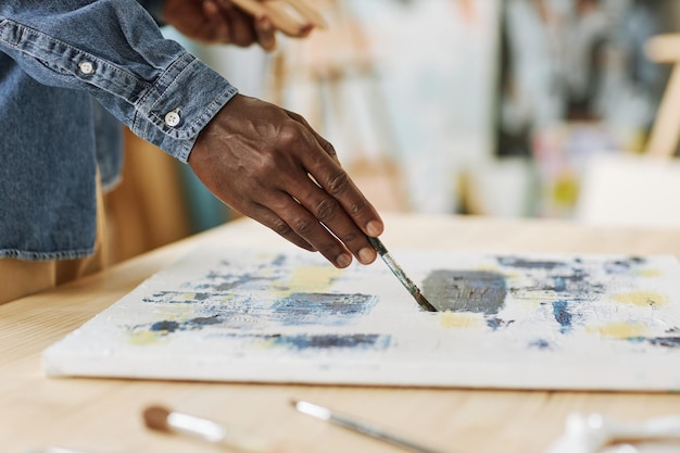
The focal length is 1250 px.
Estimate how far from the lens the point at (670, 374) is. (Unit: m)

Depth: 0.896 metres.

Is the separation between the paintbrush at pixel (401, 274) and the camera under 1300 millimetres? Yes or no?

Yes.

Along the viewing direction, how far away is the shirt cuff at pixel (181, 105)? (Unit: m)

Maybe 0.992 metres.

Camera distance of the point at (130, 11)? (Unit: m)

Its depth is about 1.013 metres.

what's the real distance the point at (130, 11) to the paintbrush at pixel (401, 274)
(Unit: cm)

Around 30.9 centimetres.

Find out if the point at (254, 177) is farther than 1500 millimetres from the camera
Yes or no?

No.

